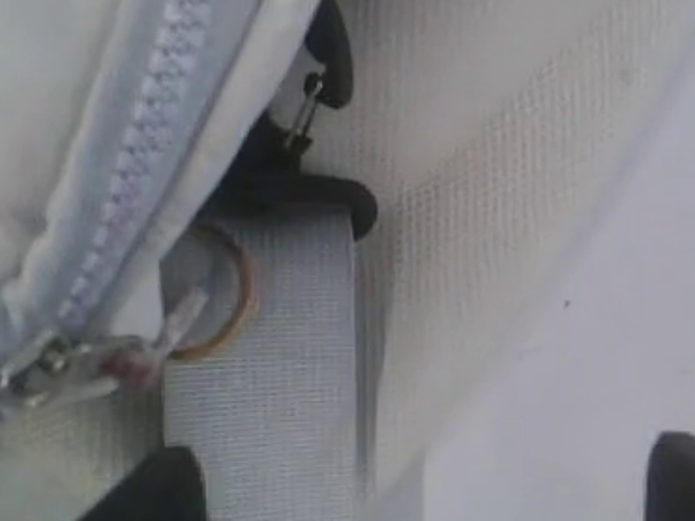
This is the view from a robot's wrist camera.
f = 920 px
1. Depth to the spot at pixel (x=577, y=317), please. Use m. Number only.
0.224
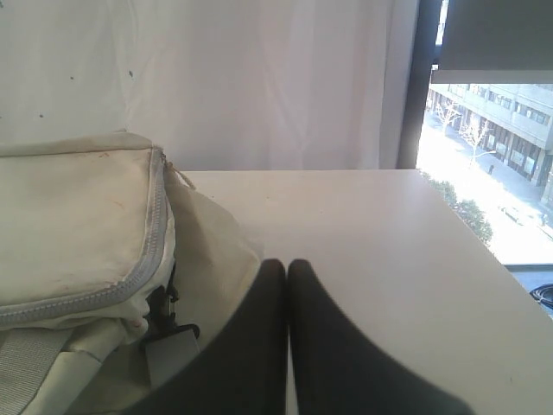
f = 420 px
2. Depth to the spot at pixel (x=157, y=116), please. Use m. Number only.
0.769
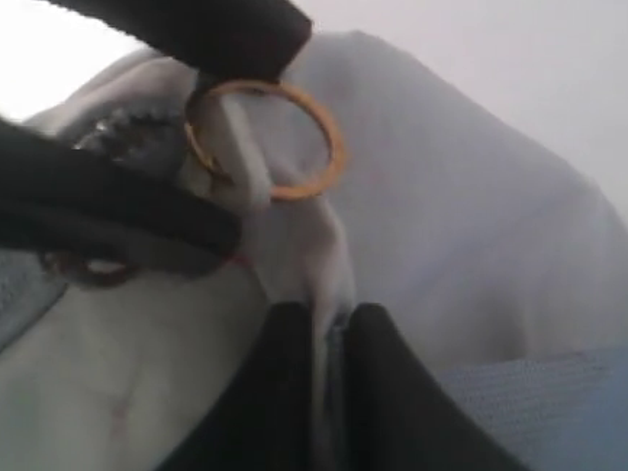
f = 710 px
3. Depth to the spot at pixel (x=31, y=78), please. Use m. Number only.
0.424
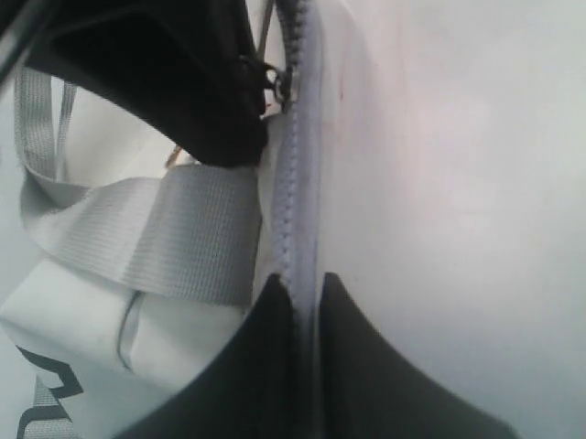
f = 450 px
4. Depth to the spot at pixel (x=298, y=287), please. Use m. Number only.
0.106
